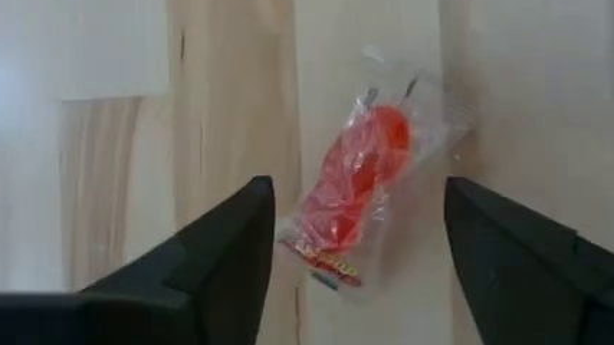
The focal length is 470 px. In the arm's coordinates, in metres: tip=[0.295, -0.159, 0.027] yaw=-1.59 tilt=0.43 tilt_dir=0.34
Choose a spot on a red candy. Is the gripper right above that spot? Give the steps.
Red candy: at (355, 181)
Spot straight below the gripper: (368, 185)
Gap right in the image ≈ -0.004 m
Gap up in the image ≈ 0.001 m
Image right, in the arm's axes = (cos(yaw), sin(yaw)) = (cos(-1.59), sin(-1.59)) = (-0.019, -1.000)
Image up, in the arm's axes = (-sin(yaw), cos(yaw)) = (1.000, -0.019)
Move = gap right * image right + gap up * image up = -0.004 * (-0.019, -1.000) + 0.001 * (1.000, -0.019) = (0.001, 0.004) m
Target = tip + move = (0.295, -0.159) + (0.001, 0.004) = (0.296, -0.155) m
Length of the move = sqrt(0.001^2 + 0.004^2) = 0.004 m
Lined up (within 0.02 m)? 0.004 < 0.02, so yes
